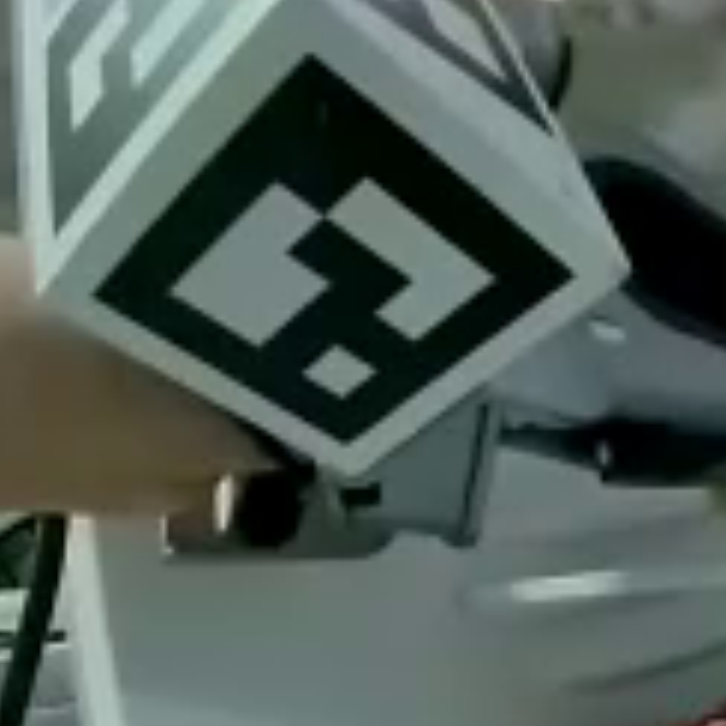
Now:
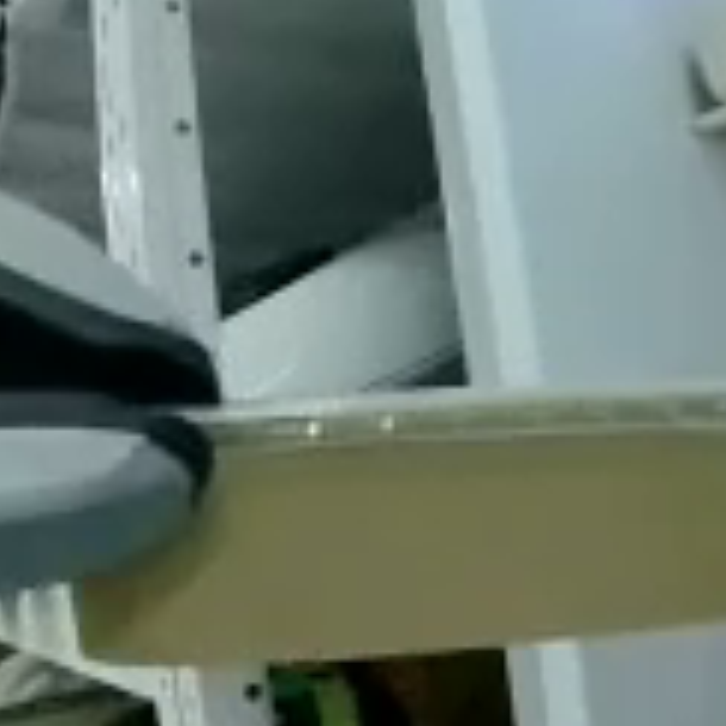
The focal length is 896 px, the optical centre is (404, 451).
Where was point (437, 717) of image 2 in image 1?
out of view
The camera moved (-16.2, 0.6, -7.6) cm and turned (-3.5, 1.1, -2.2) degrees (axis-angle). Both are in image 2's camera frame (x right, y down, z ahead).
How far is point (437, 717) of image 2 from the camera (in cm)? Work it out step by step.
Match in image 1: out of view, so can't triangulate
Depth ≈ 104.7 cm
